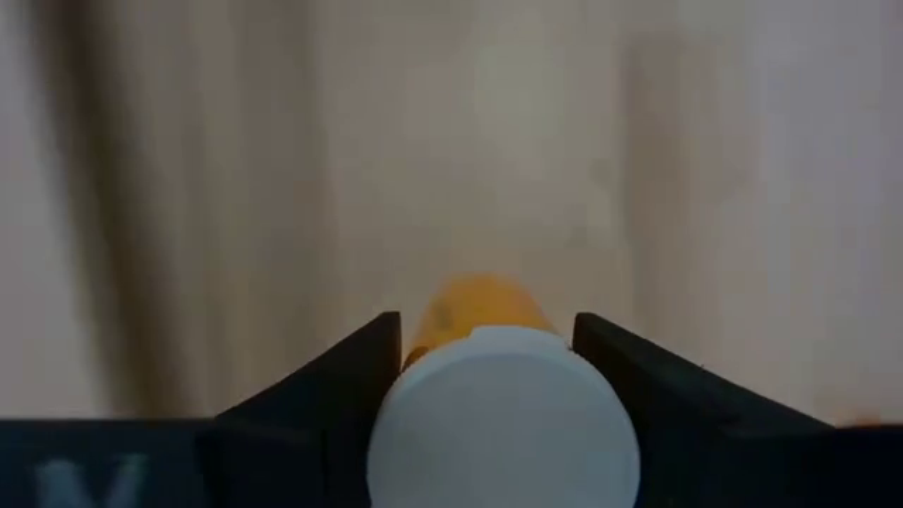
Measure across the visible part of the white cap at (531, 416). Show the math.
Actual size: about 3.7 cm
Edges: (378, 416), (628, 416)
Apparent size = 628 - 378 = 250 px
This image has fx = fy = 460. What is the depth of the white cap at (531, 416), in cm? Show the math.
Distance = focal length * actual size / apparent size = 460 * 3.7 / 250 = 6.8 cm
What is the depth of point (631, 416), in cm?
8.0
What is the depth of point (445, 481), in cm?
6.7
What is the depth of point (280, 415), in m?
0.06
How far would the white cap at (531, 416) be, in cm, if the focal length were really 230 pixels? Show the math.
Distance = focal length * actual size / apparent size = 230 * 3.7 / 250 = 3.4 cm
